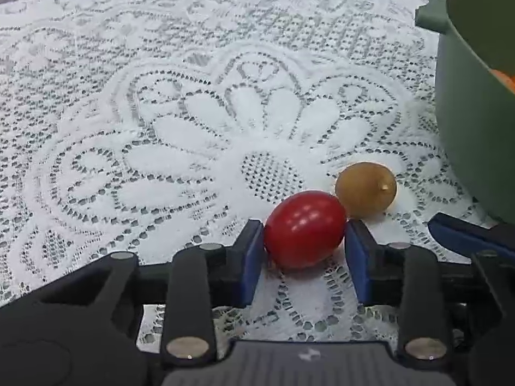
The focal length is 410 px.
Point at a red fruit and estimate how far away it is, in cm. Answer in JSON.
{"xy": [305, 227], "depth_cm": 14.5}
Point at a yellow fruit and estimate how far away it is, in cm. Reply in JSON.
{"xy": [365, 188], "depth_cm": 18.2}
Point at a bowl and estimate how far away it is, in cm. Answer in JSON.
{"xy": [511, 158], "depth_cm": 15.9}
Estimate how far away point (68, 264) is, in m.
0.145
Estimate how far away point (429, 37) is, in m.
0.356
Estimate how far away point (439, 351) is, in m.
0.059
